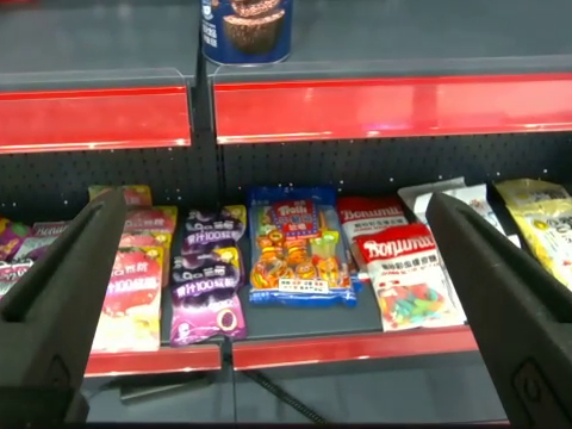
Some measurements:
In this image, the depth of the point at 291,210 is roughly 69.2 centimeters.
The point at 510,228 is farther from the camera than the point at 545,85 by 45.6 centimeters.
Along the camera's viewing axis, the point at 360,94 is 27.3 centimeters out.
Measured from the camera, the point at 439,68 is 27.4 centimeters away.
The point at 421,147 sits 74.3 centimeters from the camera.
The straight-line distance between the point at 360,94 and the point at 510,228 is 60.2 centimeters.
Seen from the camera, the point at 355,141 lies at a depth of 71.0 centimeters.
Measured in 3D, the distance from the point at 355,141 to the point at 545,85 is 42.7 centimeters.
